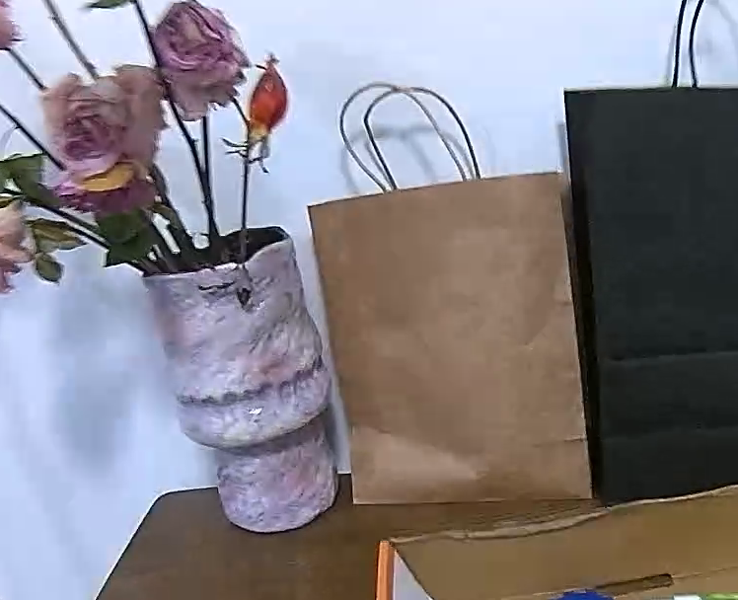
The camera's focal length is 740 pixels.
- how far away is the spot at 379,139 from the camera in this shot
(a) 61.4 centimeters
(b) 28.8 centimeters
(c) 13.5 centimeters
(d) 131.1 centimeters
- a
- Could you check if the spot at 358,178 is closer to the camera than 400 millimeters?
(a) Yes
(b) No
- b
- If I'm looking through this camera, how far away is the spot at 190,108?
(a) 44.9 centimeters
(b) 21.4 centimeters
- a
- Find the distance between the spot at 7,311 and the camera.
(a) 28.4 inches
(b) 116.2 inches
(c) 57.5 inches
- a
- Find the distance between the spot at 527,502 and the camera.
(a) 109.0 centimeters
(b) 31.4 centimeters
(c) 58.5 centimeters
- c
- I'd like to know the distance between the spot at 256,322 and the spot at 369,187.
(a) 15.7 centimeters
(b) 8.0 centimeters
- a
